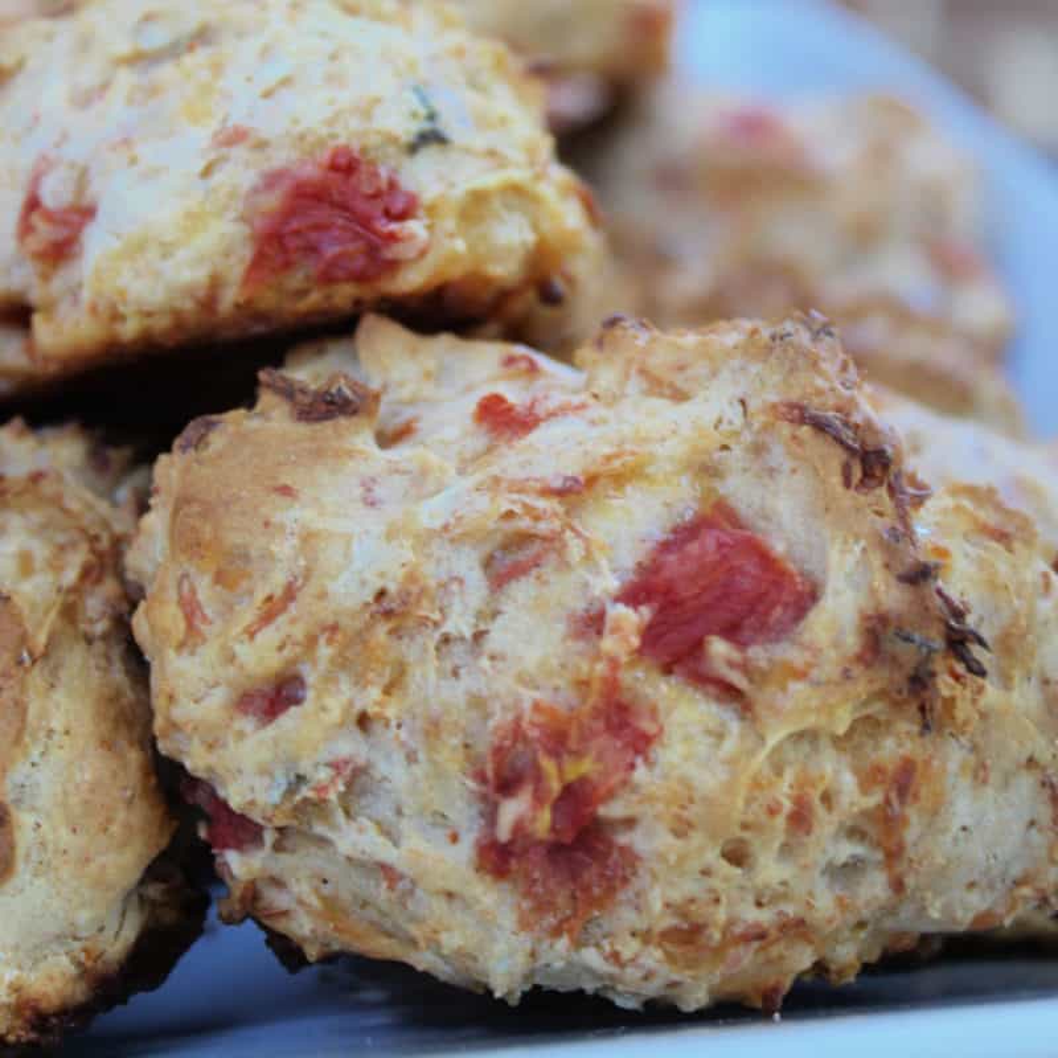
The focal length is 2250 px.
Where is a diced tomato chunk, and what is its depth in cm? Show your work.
Position in the image: (562, 807)
Edges: (546, 929), (575, 712)
Span in the image = √((575 − 546)² + (929 − 712)²) = 219 px
Real span ≈ 1.8 cm
Distance = focal length × real span ÷ span in the image = 2250 × 1.8 ÷ 219 = 18.5 cm
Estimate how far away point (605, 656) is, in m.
0.185
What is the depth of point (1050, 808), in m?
0.198
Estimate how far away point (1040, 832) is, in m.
0.199
